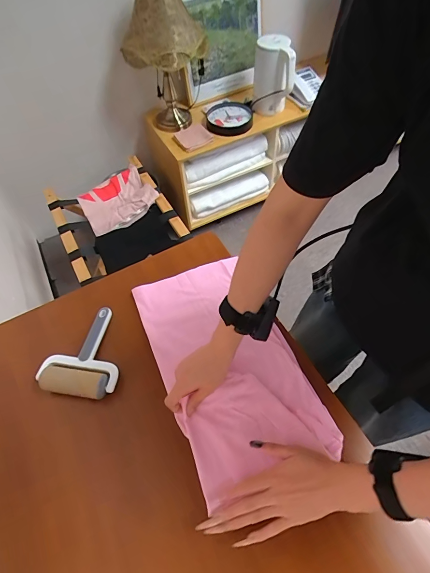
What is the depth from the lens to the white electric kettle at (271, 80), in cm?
136.5
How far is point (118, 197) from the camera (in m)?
1.224
